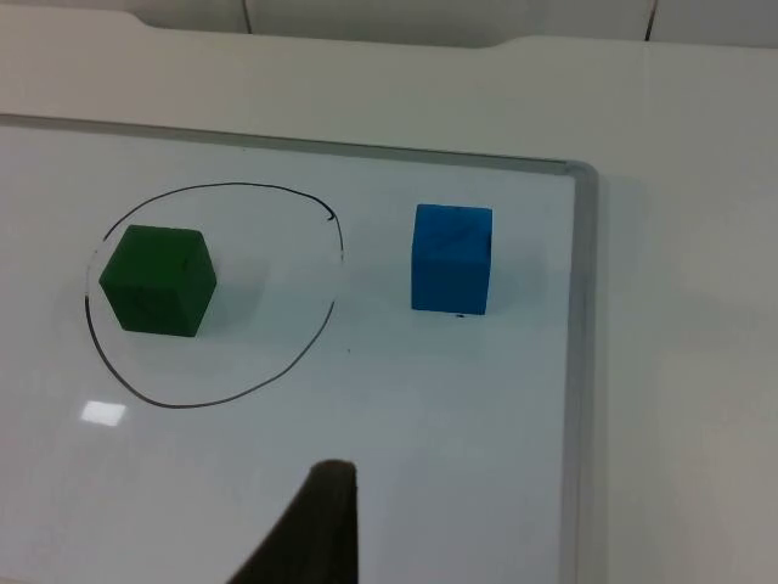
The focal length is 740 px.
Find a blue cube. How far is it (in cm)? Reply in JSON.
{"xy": [452, 236], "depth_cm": 45.5}
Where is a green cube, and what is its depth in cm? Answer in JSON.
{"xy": [158, 280], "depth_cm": 44.2}
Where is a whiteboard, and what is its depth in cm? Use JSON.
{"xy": [452, 410], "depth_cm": 43.3}
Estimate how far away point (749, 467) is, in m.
0.406
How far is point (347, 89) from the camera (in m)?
0.664
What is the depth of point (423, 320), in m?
0.478
